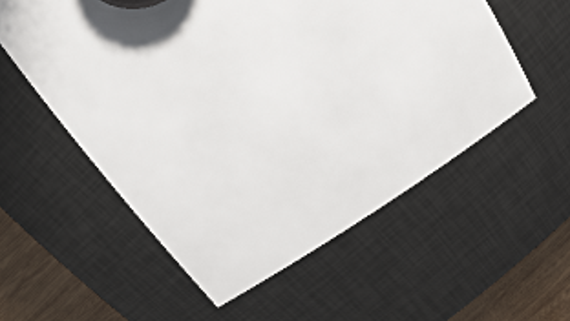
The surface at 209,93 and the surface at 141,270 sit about 15.1 cm from each other.
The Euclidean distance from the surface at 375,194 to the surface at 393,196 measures 1.4 cm.
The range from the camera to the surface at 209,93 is 36.2 cm.
